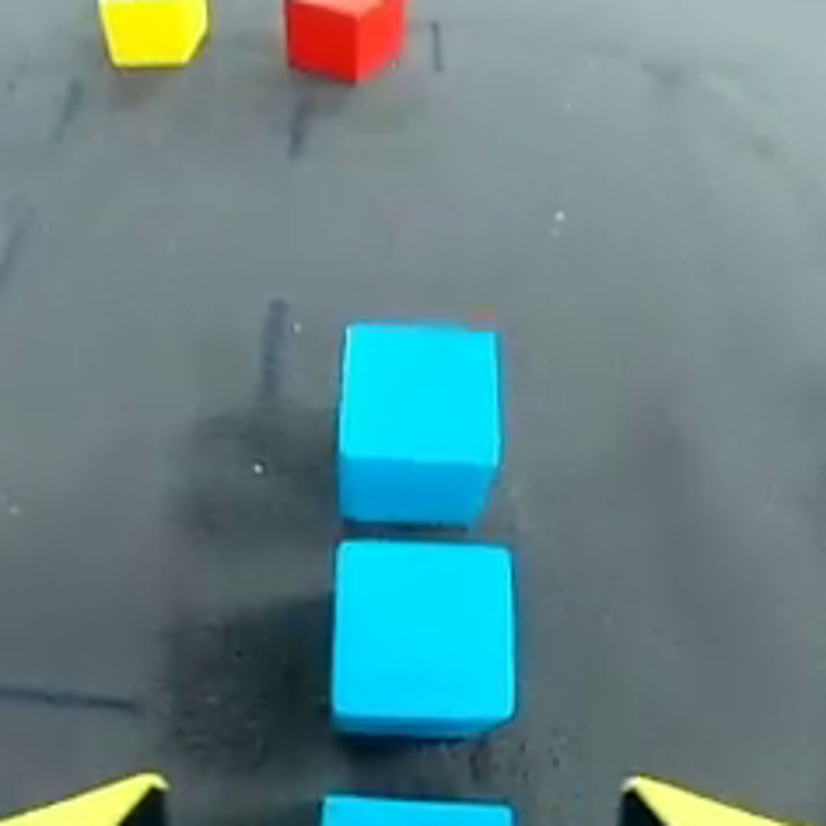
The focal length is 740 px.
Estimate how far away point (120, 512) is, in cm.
15.8
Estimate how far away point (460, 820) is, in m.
0.11
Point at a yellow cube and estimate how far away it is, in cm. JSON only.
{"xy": [152, 1], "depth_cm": 19.9}
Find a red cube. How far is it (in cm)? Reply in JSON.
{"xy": [344, 12], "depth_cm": 19.5}
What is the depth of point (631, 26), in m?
0.26
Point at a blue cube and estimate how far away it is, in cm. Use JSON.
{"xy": [421, 446], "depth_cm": 13.6}
